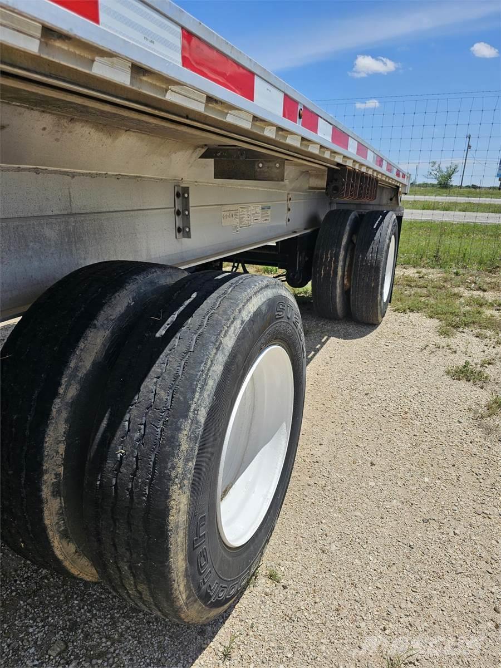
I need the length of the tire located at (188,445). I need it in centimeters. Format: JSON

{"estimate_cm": 84}

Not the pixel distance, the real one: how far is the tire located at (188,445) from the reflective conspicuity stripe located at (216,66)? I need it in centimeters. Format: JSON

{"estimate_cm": 89}

